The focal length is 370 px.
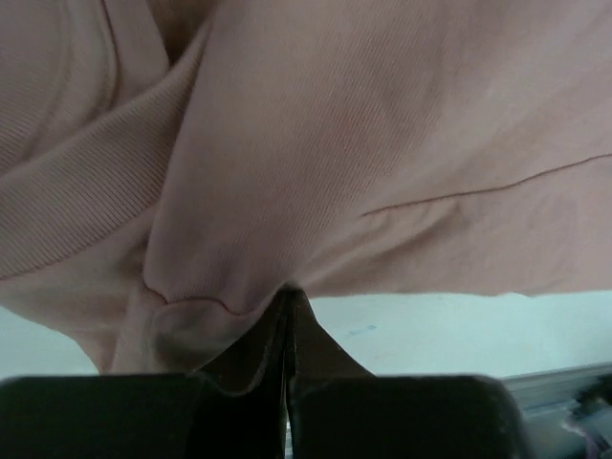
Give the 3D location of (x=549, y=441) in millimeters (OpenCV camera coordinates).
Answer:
(353, 311, 549)

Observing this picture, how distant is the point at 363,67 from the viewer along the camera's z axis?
8.9 centimetres

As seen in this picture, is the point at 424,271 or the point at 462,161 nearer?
the point at 462,161

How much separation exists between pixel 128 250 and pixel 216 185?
0.102 ft

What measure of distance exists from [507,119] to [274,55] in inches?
3.19

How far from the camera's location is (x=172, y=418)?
0.102 ft

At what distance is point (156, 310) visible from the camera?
11.1 centimetres

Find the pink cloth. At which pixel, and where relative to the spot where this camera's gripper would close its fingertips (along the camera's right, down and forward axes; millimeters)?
[335, 143], offset (14, -47, -52)

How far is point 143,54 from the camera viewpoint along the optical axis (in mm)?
76

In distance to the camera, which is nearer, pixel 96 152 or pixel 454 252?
pixel 96 152

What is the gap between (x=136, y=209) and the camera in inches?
3.73

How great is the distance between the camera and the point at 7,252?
0.289 ft

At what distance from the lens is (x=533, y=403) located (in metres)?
0.38

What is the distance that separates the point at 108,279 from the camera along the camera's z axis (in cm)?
10.5

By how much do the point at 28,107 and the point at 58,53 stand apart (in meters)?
0.01

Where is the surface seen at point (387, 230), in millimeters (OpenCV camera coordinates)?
(27, -1, 132)

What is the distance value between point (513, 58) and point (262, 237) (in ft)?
0.28
